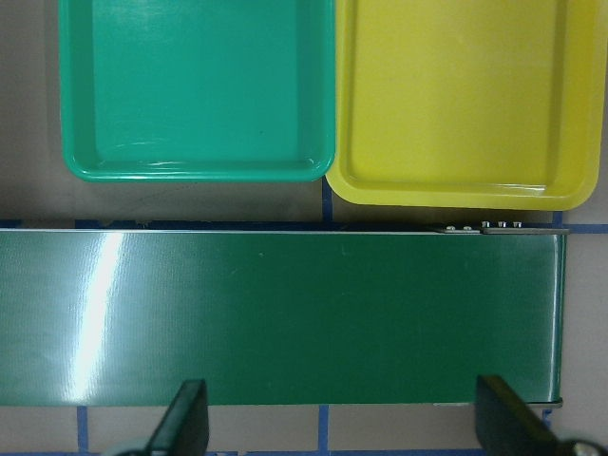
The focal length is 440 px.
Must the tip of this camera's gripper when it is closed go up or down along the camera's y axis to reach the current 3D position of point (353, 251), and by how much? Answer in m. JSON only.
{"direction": "up", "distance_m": 0.038}

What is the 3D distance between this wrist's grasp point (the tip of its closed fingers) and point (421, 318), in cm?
23.7

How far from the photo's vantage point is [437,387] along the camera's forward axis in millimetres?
383

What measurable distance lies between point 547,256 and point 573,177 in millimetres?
103

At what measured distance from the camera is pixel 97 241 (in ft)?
1.195

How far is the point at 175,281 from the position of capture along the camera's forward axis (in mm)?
370

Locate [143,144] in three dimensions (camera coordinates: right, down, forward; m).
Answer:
(-0.155, -0.080, 0.423)

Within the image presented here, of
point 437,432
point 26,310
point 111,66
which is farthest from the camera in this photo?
point 437,432

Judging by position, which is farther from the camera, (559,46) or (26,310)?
(559,46)

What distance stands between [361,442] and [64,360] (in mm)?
297

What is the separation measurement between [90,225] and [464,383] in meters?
0.377

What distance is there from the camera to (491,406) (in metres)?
0.132

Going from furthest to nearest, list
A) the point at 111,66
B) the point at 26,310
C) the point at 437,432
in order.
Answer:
1. the point at 437,432
2. the point at 111,66
3. the point at 26,310

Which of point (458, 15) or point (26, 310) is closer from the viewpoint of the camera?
point (26, 310)

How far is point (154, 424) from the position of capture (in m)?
0.449

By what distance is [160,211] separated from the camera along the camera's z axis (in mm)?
433

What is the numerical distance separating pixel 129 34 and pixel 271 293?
27.7cm

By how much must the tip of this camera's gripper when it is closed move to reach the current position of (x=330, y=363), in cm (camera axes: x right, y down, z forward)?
(0.9, 5.8, 21.9)

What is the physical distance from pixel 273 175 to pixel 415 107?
6.19 inches

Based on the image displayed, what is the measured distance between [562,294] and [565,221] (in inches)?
4.00

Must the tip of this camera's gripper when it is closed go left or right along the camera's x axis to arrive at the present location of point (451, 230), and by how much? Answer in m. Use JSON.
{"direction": "right", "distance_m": 0.113}

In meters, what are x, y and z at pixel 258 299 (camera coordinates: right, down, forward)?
(-0.040, 0.060, 0.373)

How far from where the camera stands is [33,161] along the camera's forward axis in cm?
42.5

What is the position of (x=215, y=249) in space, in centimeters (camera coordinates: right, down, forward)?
(-7.6, 1.8, 36.8)

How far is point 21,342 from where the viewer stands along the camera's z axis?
14.51 inches

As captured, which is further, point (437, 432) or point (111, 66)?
point (437, 432)

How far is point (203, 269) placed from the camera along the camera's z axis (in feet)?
1.213
